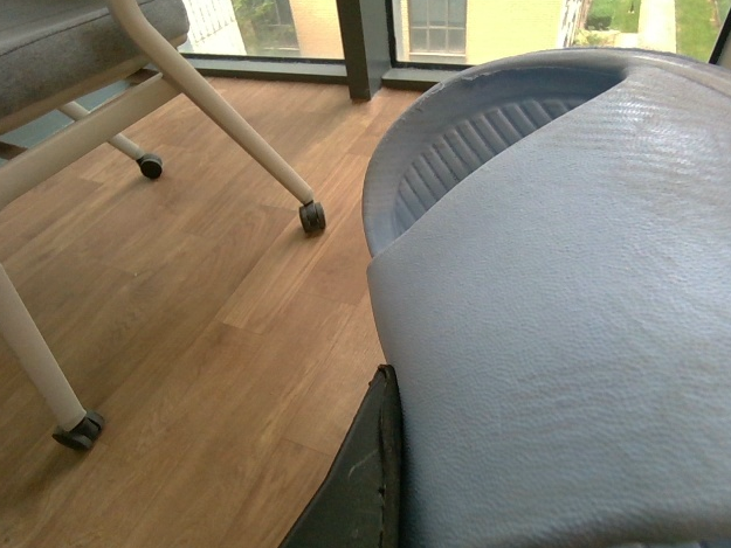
Based on this photo, what's the distance between the chair located at x=60, y=42 and pixel x=266, y=443 (centimetres)? Tell me briefly.
55.8 cm or so.
How much is the distance from the floor located at x=201, y=298 to pixel x=97, y=288 (centimetres)? Tell me briefly.
About 23.2 cm, straight-line.
how far away is the chair located at x=60, y=42 from the camera in this shot
Report lengths in centimetres. Tell me briefly.
Around 55.1 cm.
How far into the scene is the floor located at x=201, y=298, counting from the camera (centimetres)? Tell me briefly.
That's 83.2 cm.
How far do you reckon pixel x=213, y=237 is from pixel x=50, y=538 (centimetres)? Tell me briefly.
Roughly 56.3 cm in a straight line.
